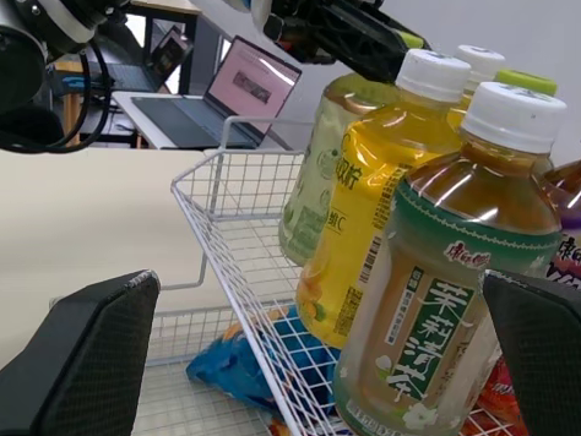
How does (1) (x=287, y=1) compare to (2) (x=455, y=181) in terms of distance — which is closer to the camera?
(2) (x=455, y=181)

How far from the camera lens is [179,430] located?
348mm

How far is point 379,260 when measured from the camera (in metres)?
0.185

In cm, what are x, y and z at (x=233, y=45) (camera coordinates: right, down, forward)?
(-15.5, -46.8, 132.7)

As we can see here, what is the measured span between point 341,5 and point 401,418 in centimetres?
21.0

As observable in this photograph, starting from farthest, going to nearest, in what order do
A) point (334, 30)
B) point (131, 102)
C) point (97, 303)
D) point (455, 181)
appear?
1. point (131, 102)
2. point (334, 30)
3. point (455, 181)
4. point (97, 303)

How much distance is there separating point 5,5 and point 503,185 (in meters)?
0.298

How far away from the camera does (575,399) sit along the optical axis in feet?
0.233

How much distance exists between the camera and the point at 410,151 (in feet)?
0.692

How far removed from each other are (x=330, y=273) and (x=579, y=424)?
0.570 ft

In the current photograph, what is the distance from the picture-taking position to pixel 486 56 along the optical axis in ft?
0.851

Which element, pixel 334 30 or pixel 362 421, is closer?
pixel 362 421

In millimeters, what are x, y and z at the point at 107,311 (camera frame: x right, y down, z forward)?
(-28, 15, 73)

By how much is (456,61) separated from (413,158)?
46 millimetres

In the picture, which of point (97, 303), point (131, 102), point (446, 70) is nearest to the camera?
point (97, 303)

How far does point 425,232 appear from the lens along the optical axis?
160mm

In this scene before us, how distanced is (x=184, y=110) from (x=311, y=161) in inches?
41.68

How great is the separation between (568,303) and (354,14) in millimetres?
222

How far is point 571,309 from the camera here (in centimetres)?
7.4

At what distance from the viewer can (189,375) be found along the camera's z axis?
39.1 centimetres

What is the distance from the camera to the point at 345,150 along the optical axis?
227 millimetres

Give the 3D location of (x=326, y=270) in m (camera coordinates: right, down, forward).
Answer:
(0.018, 0.027, 0.244)

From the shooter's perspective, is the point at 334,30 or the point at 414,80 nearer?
the point at 414,80
